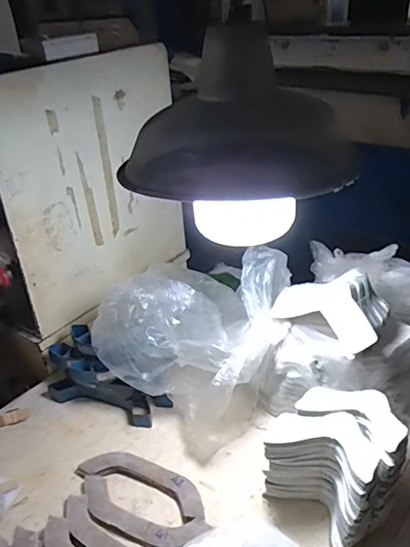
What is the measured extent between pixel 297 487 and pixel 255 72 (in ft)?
1.94

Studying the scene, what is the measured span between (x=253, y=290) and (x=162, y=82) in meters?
0.53

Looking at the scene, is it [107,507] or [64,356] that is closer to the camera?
[107,507]

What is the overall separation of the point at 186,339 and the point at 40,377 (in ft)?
1.24

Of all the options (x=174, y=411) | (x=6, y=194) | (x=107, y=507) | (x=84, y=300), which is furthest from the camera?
(x=84, y=300)

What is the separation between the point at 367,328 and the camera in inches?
31.43

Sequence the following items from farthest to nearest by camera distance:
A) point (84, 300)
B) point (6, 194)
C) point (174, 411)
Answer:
point (84, 300)
point (174, 411)
point (6, 194)

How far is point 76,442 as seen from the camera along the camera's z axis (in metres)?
0.90

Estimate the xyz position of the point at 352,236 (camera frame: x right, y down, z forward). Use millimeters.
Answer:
(499, -123, 1757)

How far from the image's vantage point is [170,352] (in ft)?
2.92

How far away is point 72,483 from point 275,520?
0.34 metres

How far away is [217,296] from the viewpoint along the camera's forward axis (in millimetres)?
997

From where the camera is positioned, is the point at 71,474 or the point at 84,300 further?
the point at 84,300

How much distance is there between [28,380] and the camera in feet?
3.48

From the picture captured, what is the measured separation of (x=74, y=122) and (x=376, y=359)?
67.4cm

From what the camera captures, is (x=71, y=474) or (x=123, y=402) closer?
(x=71, y=474)

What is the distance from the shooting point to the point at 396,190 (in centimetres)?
176.8

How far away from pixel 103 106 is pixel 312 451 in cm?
72.8

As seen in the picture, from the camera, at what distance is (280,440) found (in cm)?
71.6

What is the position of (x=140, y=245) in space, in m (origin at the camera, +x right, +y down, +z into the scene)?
(-0.151, -0.064, 1.176)

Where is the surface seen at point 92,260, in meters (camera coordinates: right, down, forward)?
(-0.239, -0.027, 1.069)

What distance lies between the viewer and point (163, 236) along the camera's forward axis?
1.24 meters

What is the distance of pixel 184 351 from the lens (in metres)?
0.88
